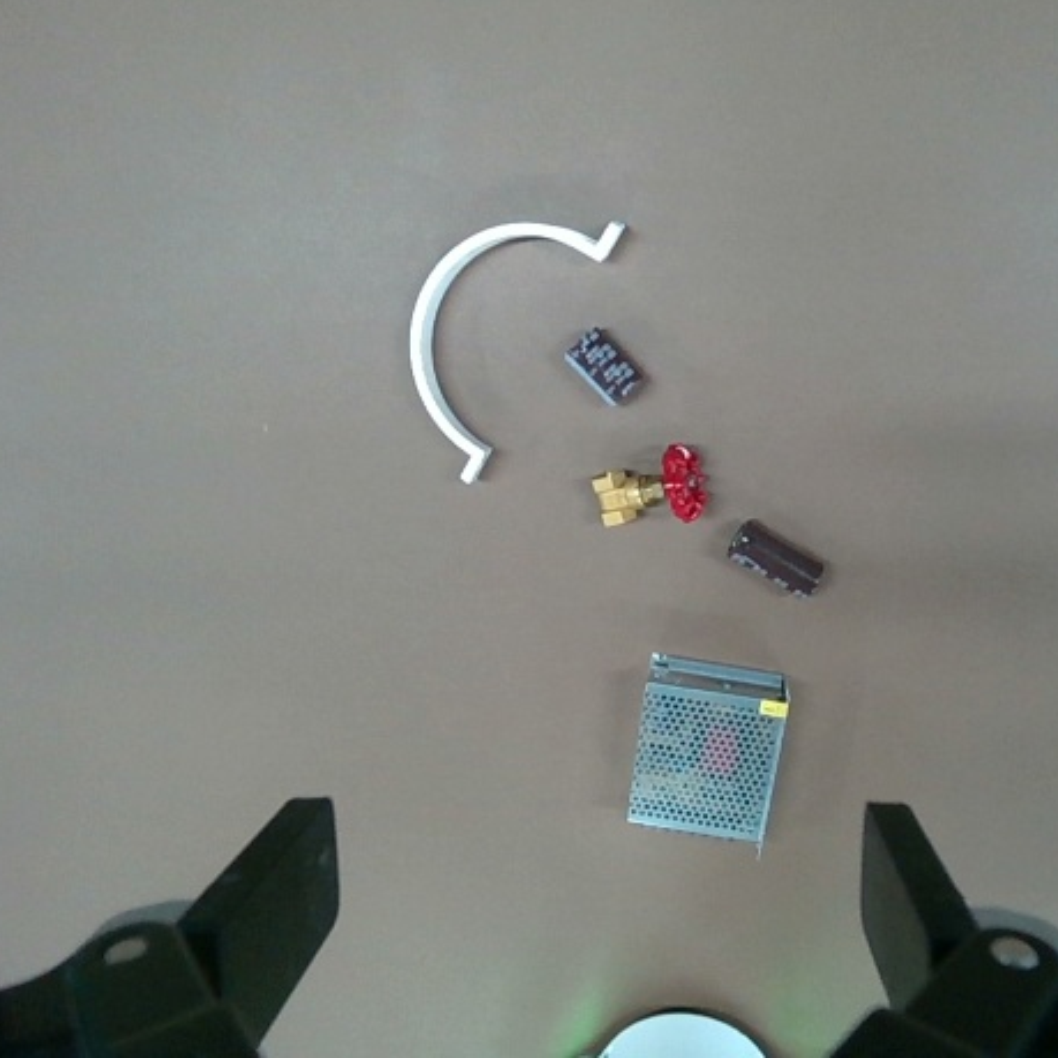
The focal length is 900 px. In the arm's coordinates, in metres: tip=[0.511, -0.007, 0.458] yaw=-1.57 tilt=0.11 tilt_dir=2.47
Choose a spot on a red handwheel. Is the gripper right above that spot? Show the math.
Red handwheel: pixel (685, 480)
Where the gripper would land: (685, 495)
Error right in the picture ≈ 0.000 m
Error up in the picture ≈ 0.010 m
Picture right, in the arm's axes = (cos(yaw), sin(yaw)) = (cos(-1.57), sin(-1.57)) = (0.001, -1.000)
Picture up, in the arm's axes = (-sin(yaw), cos(yaw)) = (1.000, 0.001)
Move = error right × picture right + error up × picture up = 0.000 × (0.001, -1.000) + 0.010 × (1.000, 0.001) = (0.010, 0.000) m
Target = tip + move = (0.511, -0.007) + (0.010, 0.000) = (0.521, -0.007) m
Length of the move = √(0.010² + 0.000²) = 0.010 m
Lined up (within 0.02 m)? 0.010 < 0.02, so yes
